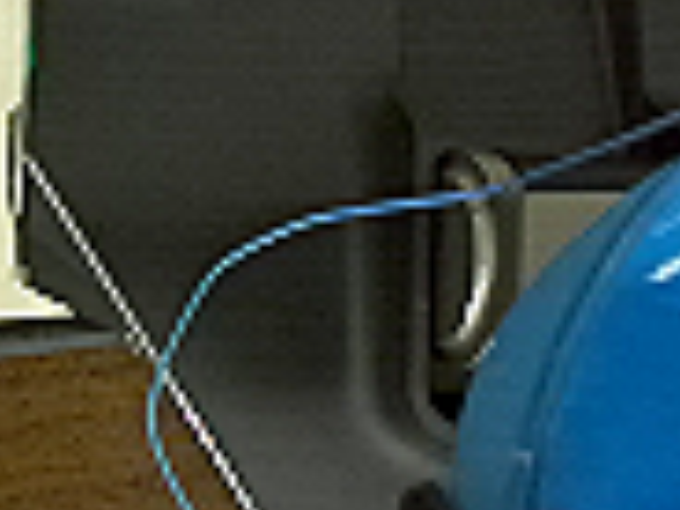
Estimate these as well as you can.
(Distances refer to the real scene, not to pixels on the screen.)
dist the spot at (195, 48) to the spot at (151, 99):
4.2 cm
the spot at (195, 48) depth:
39.5 cm
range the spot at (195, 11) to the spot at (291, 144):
10.1 cm
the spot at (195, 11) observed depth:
39.9 cm
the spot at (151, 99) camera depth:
38.4 cm
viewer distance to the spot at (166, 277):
37.0 cm
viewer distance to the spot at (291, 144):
39.6 cm
